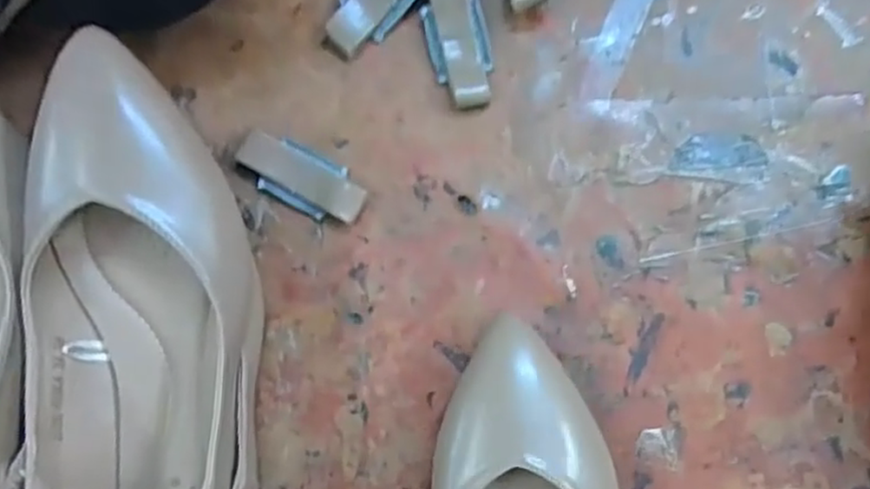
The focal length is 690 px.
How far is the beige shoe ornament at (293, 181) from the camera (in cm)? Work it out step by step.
Endpoints: (237, 148), (362, 209)
True size ≈ 6.8 cm
Size in pixels = √((362 - 237)² + (209 - 148)²) = 139 px
Depth = focal length × true size / size in pixels = 690 × 6.8 / 139 = 33.8 cm
